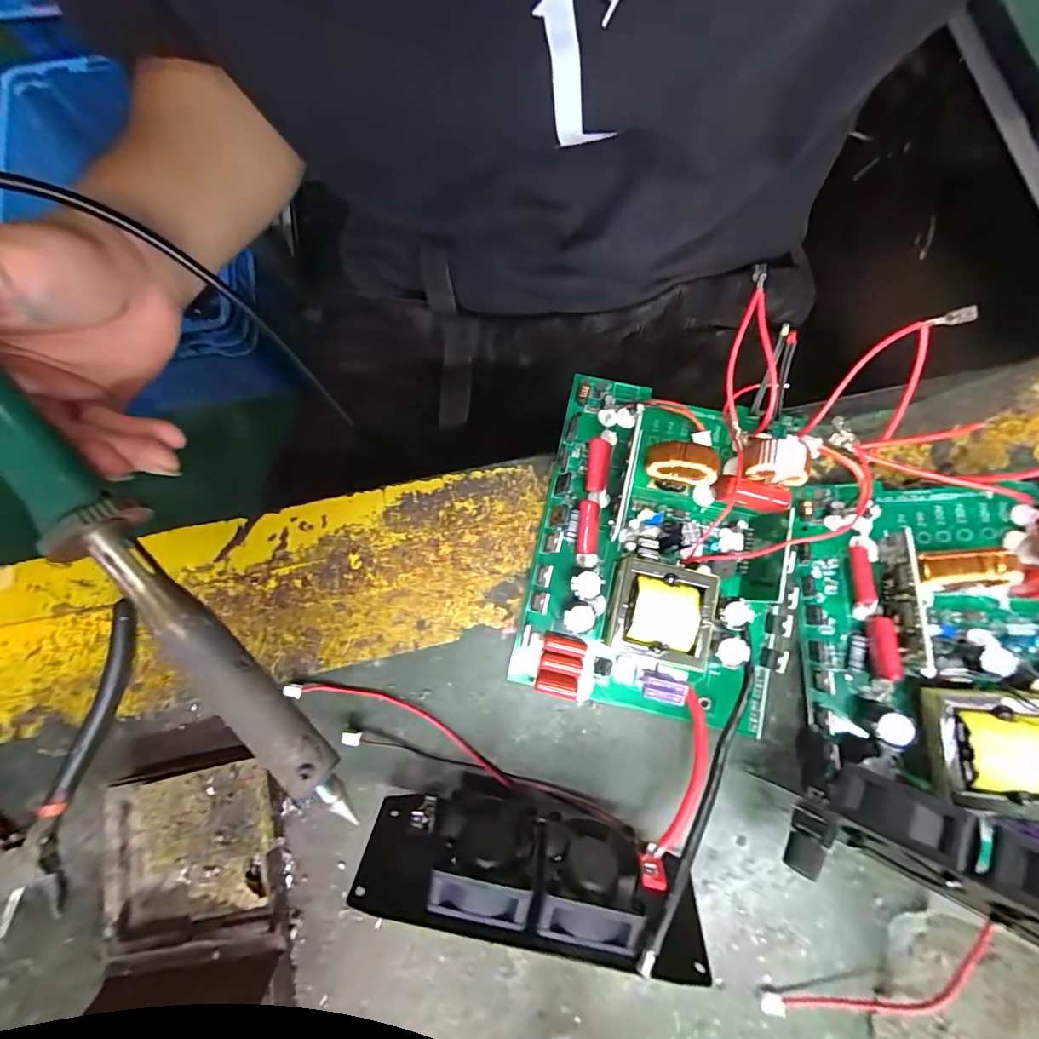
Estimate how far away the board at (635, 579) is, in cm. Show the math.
Endpoints: (706, 409), (640, 711)
Real span ≈ 15.5 cm
Span in pixels = √((706 − 640)² + (711 − 409)²) = 309 px
Focal length ≈ 490 px
Distance = focal length × real span / span in pixels = 490 × 15.5 / 309 = 24.6 cm
